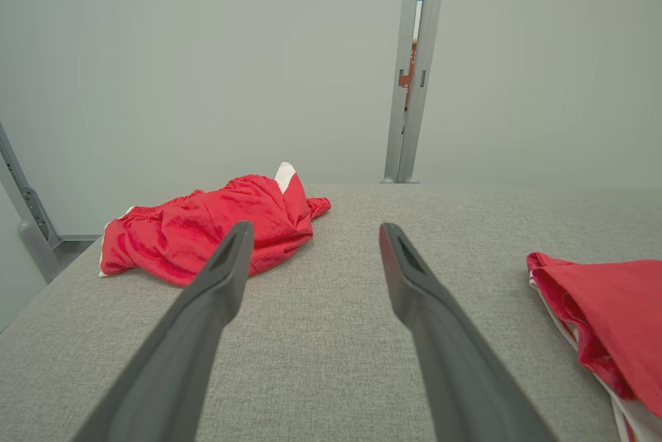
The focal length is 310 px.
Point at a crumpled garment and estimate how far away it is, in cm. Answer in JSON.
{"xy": [206, 232], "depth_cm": 30.9}
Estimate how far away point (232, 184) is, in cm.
36.9
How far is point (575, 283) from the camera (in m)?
0.219
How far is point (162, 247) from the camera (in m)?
0.300
